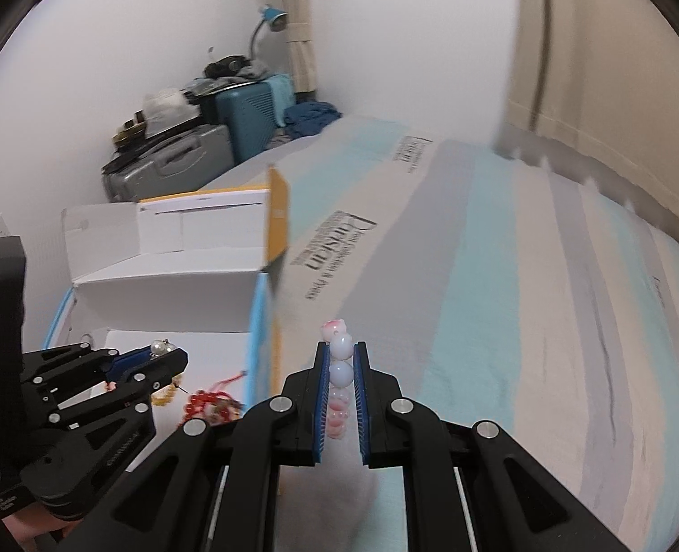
The depth at the surface at x=445, y=330 is 0.388 m.
Measured in 3D, the distance from the surface at x=255, y=272 to the surface at x=499, y=119 is 1.098 m.
The real-world distance between the surface at x=349, y=513 and the surface at x=425, y=378 is approximately 0.195 m.
The surface at x=255, y=272 sits 0.303 m from the camera.
In camera coordinates, the surface at x=349, y=513 has a depth of 0.215 m.
